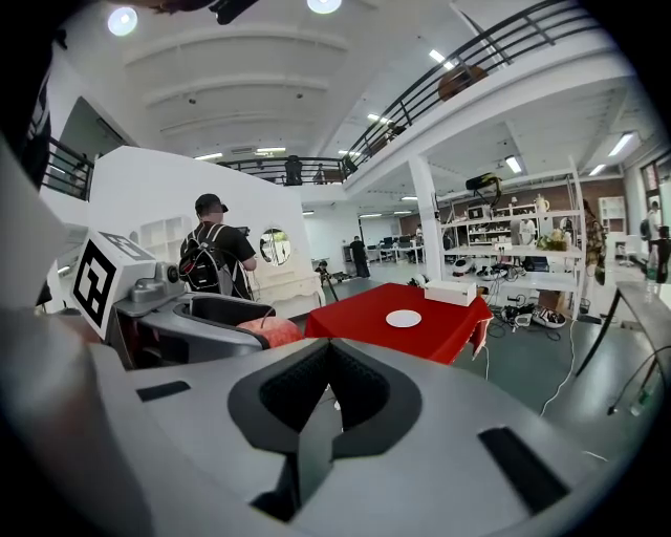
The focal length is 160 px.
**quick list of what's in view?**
A gripper, a table with a red cloth, a plate, a box, a tripod, shelves of gear, a few people and an upper-level railing.

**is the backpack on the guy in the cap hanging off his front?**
No, he's wearing it on his back.

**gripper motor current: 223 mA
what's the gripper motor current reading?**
The gripper motor current is 223 mA.

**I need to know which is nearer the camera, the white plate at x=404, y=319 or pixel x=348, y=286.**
the white plate at x=404, y=319

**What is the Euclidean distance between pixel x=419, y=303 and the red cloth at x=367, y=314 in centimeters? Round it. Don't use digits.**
twenty-nine centimetres

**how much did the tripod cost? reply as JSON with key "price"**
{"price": "can't tell from the photo"}

